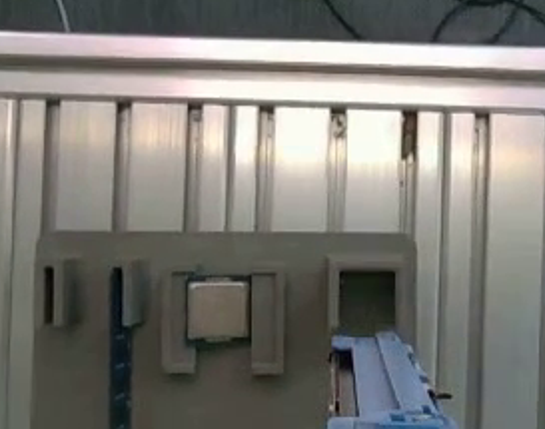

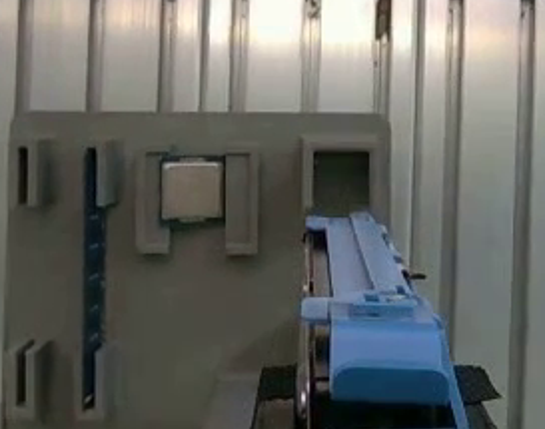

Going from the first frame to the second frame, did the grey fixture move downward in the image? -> no
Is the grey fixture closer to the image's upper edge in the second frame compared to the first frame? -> yes
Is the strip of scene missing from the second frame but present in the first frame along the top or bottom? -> top
